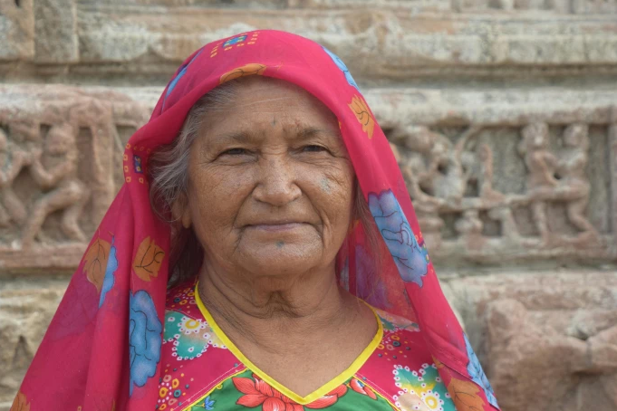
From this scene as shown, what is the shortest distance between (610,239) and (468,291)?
0.60 metres

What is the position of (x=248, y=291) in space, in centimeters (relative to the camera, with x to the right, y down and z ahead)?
(-15, 21, 197)

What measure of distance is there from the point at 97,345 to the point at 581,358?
1.69 meters

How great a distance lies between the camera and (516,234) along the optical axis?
9.93 ft

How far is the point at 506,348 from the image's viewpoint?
274 centimetres

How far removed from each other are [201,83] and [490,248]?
1.57 m

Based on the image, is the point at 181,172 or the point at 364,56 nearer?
the point at 181,172

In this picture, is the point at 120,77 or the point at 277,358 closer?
the point at 277,358

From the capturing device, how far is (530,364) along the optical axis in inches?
108

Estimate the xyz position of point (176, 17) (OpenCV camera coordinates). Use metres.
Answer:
(-0.47, -0.67, 2.90)

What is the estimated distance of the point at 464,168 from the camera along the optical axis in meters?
3.01

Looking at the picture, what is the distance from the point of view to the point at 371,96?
2.94 meters

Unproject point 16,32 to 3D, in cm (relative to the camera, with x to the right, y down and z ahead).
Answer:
(-95, -57, 263)

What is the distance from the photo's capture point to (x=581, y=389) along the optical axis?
2801 mm

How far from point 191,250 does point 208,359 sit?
44 cm

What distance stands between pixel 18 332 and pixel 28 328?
33mm

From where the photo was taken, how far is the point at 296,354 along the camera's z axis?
1915 millimetres

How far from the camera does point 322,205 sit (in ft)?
6.10

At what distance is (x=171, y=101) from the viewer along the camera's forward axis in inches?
76.1

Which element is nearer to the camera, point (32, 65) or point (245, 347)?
point (245, 347)

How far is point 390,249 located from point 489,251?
1.20m
